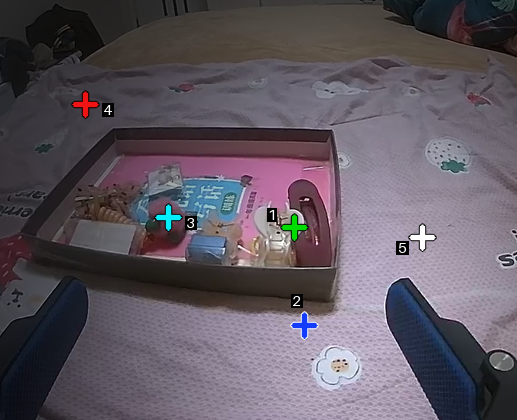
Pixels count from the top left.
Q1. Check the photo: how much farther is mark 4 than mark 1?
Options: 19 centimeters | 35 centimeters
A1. 35 centimeters

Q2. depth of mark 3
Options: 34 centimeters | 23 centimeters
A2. 34 centimeters

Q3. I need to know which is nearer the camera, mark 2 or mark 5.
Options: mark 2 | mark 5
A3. mark 2

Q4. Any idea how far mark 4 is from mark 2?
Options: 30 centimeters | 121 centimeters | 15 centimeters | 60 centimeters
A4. 60 centimeters

